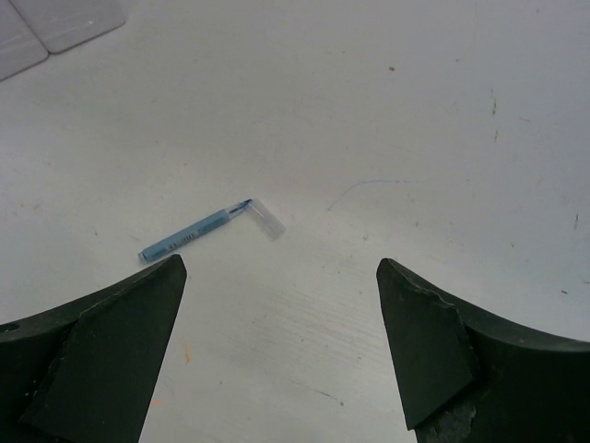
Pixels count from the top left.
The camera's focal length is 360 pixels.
1. Say how far the tool tip is from the thin blue pen. [centimetres]
~18.4 cm
